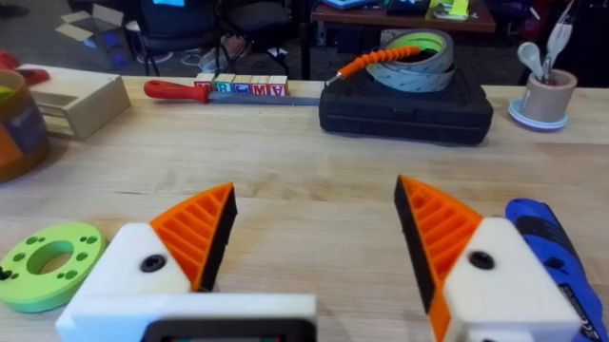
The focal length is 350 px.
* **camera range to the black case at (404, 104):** 18 in
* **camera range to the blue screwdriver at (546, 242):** 12 in
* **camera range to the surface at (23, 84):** 17 in
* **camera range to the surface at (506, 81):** 99 in
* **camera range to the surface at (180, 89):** 23 in
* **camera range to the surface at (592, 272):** 13 in
